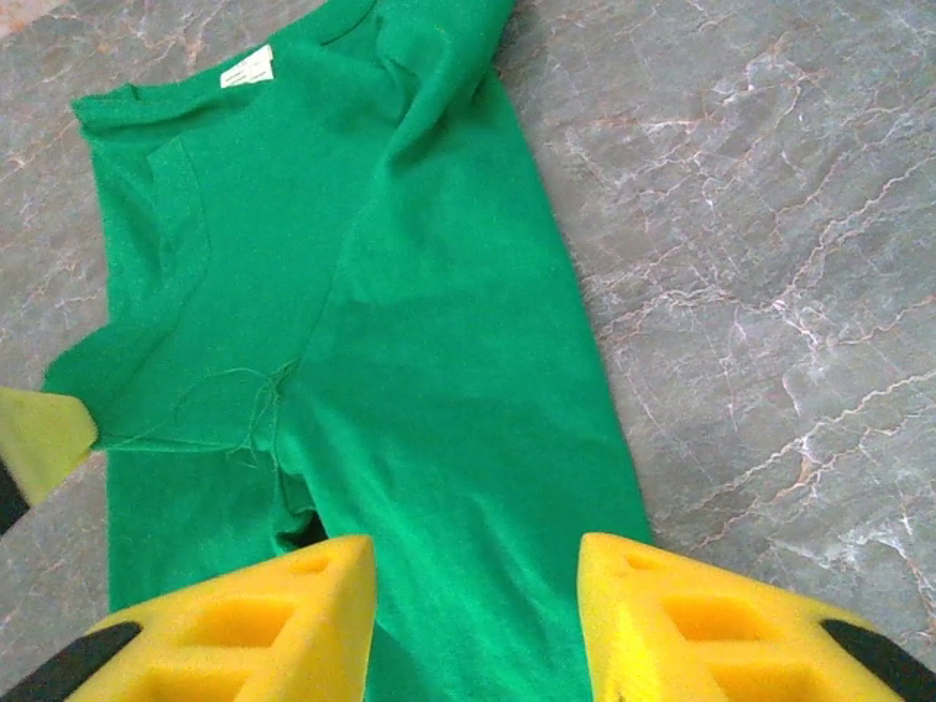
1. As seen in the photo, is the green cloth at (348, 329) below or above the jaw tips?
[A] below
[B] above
[B] above
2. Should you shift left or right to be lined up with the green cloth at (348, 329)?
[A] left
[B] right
[A] left
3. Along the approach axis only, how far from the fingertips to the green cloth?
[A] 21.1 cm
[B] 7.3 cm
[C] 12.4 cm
[C] 12.4 cm
